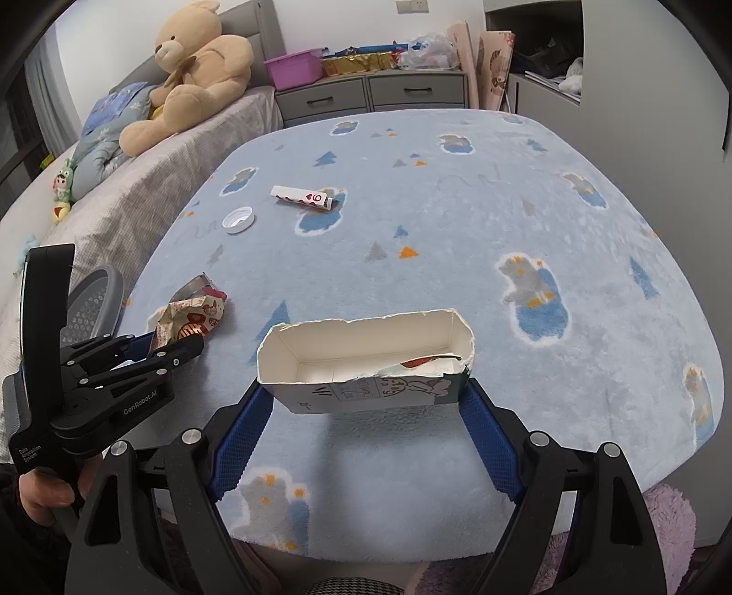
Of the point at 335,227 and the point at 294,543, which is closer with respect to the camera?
the point at 294,543

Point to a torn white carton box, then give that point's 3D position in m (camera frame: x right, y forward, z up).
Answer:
[362,362], at (-0.002, 0.124, -0.025)

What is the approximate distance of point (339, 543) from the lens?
4.44 inches

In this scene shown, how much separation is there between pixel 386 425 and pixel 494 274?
141mm

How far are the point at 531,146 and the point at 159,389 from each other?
1.817ft

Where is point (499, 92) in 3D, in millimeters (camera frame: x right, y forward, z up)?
(632, 933, 1019)

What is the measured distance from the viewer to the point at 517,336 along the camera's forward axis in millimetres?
172

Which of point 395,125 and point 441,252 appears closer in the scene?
point 441,252

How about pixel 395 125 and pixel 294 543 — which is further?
pixel 395 125

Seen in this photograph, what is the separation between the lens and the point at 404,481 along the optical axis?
13.1 cm

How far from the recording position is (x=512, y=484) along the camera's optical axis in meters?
0.061

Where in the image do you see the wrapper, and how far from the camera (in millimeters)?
(192,316), 191 millimeters

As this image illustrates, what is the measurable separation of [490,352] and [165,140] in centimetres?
128.3

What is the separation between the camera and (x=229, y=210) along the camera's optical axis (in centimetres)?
33.6

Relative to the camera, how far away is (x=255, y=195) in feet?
1.140

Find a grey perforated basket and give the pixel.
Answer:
(94, 302)

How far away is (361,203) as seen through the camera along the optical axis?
28.9 centimetres

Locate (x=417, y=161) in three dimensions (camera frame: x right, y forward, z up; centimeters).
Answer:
(6.7, 33.6, 19.4)

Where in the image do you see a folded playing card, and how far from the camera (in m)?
[304,198], 0.288 m

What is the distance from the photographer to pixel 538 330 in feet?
0.561

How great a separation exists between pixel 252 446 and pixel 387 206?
0.254 meters

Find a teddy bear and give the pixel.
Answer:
(197, 64)

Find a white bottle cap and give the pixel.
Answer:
(238,220)
